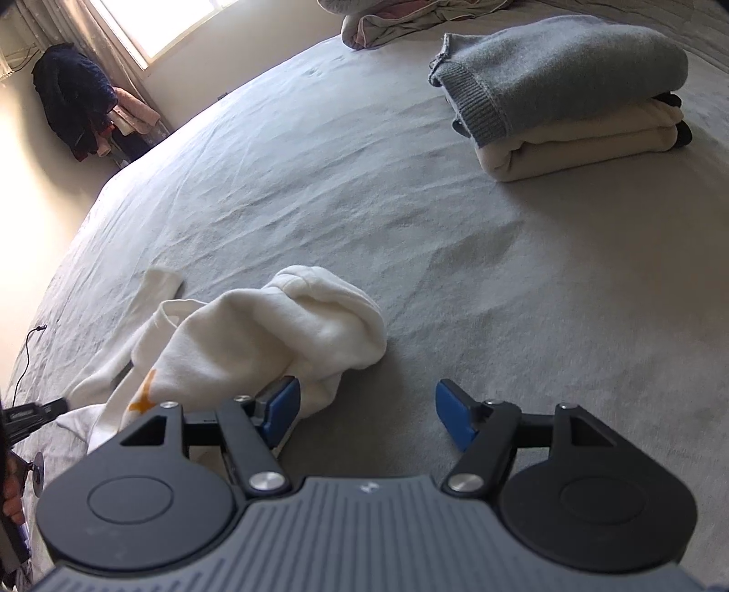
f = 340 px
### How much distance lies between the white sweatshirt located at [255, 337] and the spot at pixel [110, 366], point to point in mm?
Approximately 245 mm

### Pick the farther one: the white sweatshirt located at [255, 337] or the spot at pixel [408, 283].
The spot at pixel [408, 283]

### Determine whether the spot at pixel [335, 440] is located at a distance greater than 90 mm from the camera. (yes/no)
Yes

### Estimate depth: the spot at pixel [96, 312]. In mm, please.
Approximately 452 mm

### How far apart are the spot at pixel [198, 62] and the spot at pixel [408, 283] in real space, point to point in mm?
Approximately 2503 mm

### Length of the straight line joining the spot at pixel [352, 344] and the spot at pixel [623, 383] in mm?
Approximately 135 mm

